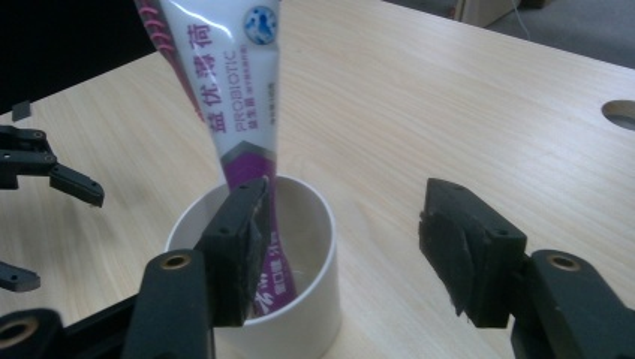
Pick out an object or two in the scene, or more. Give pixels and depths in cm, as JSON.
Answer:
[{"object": "cup", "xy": [300, 314], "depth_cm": 13.0}]

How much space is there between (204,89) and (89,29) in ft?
1.799

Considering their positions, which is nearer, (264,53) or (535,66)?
(264,53)

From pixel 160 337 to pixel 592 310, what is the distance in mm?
70

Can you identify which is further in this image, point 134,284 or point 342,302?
point 134,284

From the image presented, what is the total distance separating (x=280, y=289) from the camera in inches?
6.20

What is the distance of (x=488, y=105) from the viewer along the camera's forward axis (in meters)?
0.339

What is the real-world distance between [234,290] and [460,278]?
5.4cm

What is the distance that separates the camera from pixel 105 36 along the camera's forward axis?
0.533m

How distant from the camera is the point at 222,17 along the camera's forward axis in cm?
11.4

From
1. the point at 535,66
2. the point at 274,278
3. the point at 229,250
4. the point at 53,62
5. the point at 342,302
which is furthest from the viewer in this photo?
the point at 53,62

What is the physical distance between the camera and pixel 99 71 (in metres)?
0.553

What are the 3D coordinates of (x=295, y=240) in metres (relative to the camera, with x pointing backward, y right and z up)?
(-0.194, -0.013, -0.036)

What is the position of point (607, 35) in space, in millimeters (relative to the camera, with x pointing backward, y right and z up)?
(-1655, 1482, 737)

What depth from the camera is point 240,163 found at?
0.421ft

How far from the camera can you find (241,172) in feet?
0.406

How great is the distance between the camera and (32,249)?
27.5cm

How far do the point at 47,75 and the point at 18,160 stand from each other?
390mm
